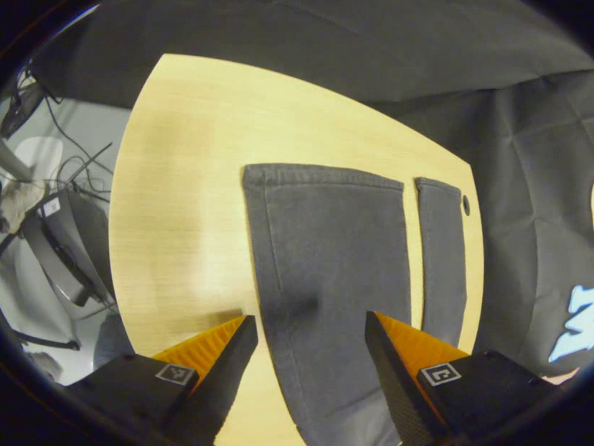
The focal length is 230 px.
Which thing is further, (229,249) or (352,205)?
(352,205)

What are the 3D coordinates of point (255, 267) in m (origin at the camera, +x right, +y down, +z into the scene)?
(-0.035, 0.042, 0.186)

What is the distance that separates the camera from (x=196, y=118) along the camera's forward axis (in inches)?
6.85

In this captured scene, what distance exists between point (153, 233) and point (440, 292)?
453mm

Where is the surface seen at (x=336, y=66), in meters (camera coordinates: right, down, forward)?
(0.144, -0.697, 0.696)

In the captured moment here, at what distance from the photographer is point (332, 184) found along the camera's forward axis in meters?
0.237

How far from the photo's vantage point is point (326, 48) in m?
0.591

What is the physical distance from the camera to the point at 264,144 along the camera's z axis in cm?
20.6

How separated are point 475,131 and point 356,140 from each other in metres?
0.966

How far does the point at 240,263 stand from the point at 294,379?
0.149 metres

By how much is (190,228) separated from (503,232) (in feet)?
3.309

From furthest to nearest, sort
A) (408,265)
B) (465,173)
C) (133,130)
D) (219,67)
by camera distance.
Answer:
(465,173) → (408,265) → (219,67) → (133,130)

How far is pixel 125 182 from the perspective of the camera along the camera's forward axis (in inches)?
5.55

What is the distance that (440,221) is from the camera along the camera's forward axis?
1.228 feet

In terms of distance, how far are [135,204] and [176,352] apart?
12.3cm

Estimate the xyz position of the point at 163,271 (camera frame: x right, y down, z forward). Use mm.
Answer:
(-102, 43, 150)

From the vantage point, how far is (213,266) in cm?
17.2

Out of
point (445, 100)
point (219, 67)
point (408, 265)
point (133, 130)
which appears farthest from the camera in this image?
point (445, 100)

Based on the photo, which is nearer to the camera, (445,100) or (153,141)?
(153,141)

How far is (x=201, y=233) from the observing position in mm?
170

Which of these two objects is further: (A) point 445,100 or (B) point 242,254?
(A) point 445,100

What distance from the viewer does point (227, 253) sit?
0.587ft

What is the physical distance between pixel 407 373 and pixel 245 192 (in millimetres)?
182
